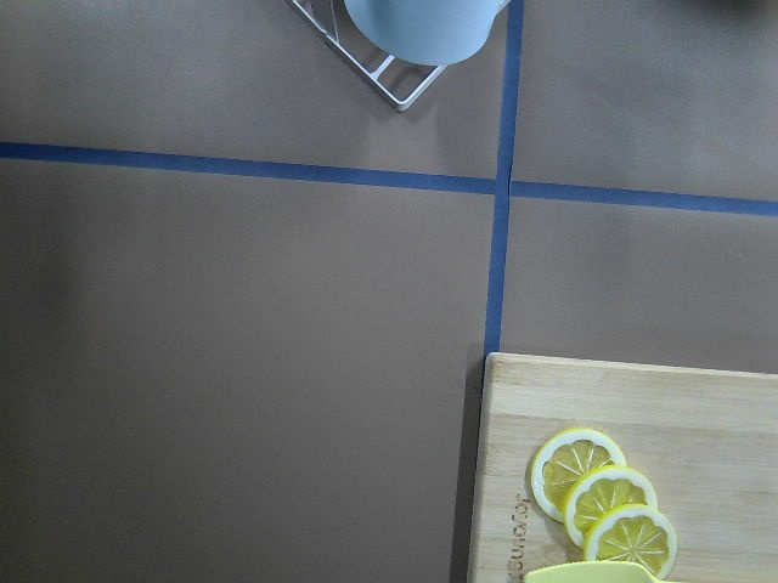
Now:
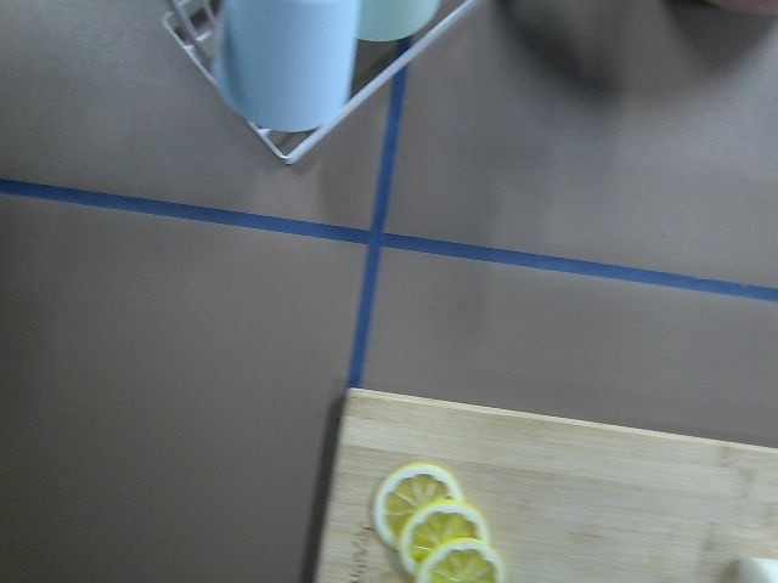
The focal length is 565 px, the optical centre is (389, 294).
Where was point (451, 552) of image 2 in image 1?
[620, 519]
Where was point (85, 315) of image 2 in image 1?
[196, 292]
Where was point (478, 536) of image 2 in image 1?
[646, 501]
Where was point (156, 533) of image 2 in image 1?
[293, 522]
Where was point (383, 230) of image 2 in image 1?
[510, 177]
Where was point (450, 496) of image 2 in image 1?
[612, 461]
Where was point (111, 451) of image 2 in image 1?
[237, 437]
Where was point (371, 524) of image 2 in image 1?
[529, 495]
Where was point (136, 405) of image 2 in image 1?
[260, 386]
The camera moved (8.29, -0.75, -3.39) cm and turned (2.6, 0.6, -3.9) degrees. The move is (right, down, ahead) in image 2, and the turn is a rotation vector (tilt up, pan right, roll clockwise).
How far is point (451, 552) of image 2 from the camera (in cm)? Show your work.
Match in image 1: (620, 519)
Lens distortion: small
Without the rotation = (620, 519) rotated by (-2.6, -0.6, 3.9) degrees = (601, 564)
Disparity in x = 601 − 451 = 150 px
Pixels from centre = 601 − 389 = 212 px
Depth = (focal length × move right − pixels from centre × move ahead) / disparity = (565 × 8.29 − 212 × (-3.39)) / 150 = (4683.85 − (-718.68)) / 150 = 5402.53 / 150 = 36.0 cm
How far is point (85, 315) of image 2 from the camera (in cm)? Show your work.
Match in image 1: (196, 292)
Lens distortion: small
Without the rotation = (196, 292) rotated by (-2.6, -0.6, 3.9) degrees = (189, 304)
Disparity in x = 189 − 85 = 104 px
Pixels from centre = 189 − 389 = -200 px
Depth = (focal length × move right − pixels from centre × move ahead) / disparity = (565 × 8.29 − (-200) × (-3.39)) / 104 = (4683.85 − 678) / 104 = 4005.85 / 104 = 38.5 cm
